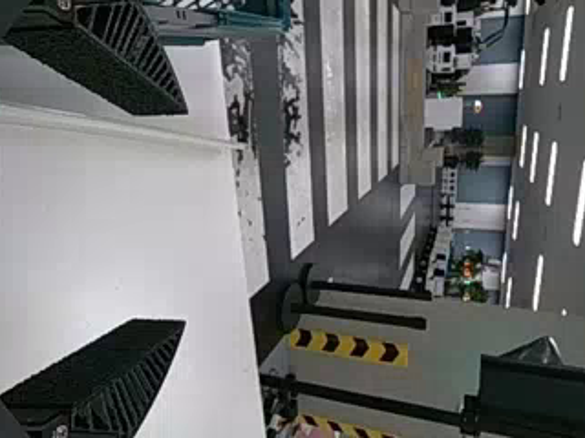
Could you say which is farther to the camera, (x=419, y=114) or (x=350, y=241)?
(x=419, y=114)

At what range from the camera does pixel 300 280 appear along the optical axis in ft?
9.21

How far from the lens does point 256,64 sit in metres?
2.09

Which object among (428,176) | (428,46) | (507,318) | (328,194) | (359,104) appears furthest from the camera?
(428,46)

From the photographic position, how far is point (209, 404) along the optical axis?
0.57m

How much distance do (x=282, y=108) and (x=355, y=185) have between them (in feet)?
5.83

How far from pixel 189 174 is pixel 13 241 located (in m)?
0.21

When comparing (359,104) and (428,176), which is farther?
(428,176)

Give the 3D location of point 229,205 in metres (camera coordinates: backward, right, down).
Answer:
(-0.582, -0.089, -0.020)

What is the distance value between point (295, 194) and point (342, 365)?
3.789ft

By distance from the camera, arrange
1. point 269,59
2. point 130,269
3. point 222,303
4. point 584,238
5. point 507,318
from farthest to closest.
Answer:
point 584,238 → point 507,318 → point 269,59 → point 222,303 → point 130,269

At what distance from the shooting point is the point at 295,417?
2.68 meters

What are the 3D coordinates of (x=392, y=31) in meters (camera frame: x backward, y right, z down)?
(-5.149, 1.330, -2.500)

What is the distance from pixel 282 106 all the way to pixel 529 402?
1.93 meters

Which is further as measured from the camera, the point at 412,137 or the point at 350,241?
the point at 412,137

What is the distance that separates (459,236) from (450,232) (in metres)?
0.94

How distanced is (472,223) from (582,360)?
479.11 inches

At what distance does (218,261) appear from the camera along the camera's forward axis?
1.858 ft

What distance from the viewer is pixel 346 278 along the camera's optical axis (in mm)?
3877

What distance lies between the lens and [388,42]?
4.96 metres

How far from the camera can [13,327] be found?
327 millimetres

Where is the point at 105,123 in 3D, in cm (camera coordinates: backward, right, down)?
(-36.1, -16.3, -8.4)

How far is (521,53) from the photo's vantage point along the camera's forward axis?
465.61 inches
